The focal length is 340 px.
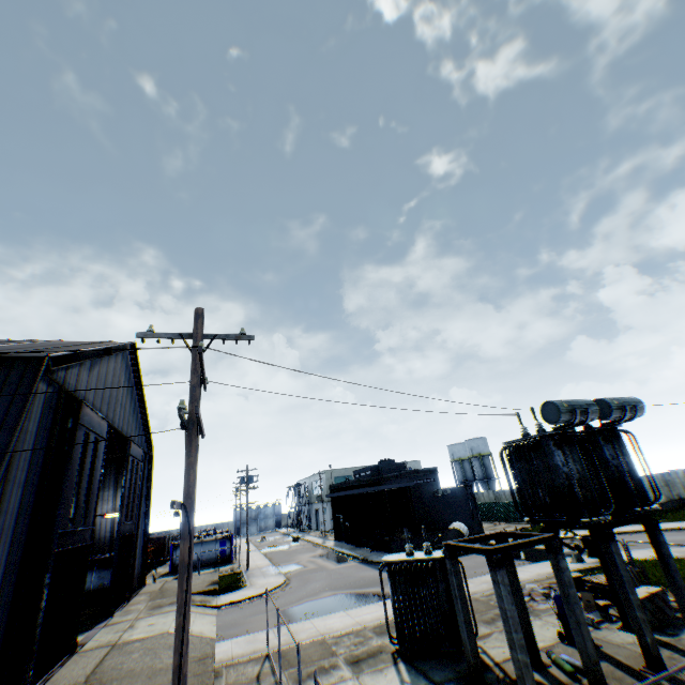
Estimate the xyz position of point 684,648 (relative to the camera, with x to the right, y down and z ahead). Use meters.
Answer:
(10.41, 9.30, 10.42)

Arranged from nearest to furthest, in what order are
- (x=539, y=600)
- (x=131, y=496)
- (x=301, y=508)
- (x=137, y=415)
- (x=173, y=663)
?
1. (x=173, y=663)
2. (x=539, y=600)
3. (x=131, y=496)
4. (x=137, y=415)
5. (x=301, y=508)

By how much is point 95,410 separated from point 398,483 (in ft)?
92.0

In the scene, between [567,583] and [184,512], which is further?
[567,583]

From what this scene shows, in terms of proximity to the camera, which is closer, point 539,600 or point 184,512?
point 184,512

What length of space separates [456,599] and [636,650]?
5785mm

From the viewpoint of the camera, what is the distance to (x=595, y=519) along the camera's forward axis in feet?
34.9

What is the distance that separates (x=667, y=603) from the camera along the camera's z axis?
12727 millimetres

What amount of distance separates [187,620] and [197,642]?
48.3 ft

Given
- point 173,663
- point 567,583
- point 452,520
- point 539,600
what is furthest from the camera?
point 452,520

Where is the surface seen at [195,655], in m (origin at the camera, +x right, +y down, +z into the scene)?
(-5.77, 12.28, 13.43)

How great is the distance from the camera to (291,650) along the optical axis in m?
14.0

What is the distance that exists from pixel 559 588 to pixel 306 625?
487 inches

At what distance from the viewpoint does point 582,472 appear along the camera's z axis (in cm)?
1138

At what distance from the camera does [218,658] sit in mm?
14141

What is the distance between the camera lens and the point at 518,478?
12508 millimetres

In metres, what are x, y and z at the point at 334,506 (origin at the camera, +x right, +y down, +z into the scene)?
(-1.13, 23.19, 48.34)

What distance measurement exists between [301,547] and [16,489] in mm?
42491

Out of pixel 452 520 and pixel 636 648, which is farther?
pixel 452 520

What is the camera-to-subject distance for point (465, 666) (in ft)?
36.3

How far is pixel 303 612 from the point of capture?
19203mm

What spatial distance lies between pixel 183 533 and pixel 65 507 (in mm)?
13330

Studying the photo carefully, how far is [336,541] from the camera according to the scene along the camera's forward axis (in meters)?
46.7
